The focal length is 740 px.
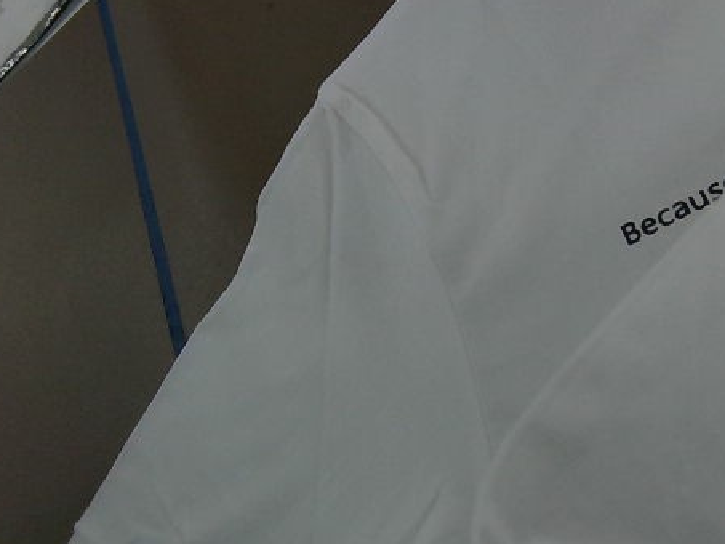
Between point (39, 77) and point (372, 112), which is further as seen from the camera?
point (39, 77)

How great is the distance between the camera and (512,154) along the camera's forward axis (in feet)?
1.022

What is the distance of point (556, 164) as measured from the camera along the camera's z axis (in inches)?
11.79

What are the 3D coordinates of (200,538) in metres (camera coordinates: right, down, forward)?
(-0.080, 0.132, 0.372)

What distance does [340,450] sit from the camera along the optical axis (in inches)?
13.18

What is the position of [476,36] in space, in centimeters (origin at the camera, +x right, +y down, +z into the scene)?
(5.2, -10.7, 33.4)

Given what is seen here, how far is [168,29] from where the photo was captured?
0.465 m

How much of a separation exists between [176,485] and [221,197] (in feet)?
0.503

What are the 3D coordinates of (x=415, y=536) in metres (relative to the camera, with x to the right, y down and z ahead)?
(0.022, 0.110, 0.305)

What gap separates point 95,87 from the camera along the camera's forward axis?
1.635ft

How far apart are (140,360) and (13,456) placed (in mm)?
122

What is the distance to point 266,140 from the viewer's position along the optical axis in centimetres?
39.9

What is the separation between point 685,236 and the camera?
0.260m

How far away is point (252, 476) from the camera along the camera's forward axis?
36.1 centimetres

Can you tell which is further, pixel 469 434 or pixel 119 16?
pixel 119 16

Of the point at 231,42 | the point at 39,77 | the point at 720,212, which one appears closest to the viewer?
the point at 720,212

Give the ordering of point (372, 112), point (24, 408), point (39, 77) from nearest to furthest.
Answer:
point (372, 112) → point (24, 408) → point (39, 77)

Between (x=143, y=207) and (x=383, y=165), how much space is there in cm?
16.9

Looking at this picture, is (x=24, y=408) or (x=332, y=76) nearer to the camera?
(x=332, y=76)

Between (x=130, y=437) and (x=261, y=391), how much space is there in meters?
0.096

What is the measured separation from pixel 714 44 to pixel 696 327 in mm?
109

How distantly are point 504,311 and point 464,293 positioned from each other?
0.067ft

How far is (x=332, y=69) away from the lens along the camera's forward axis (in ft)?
1.254
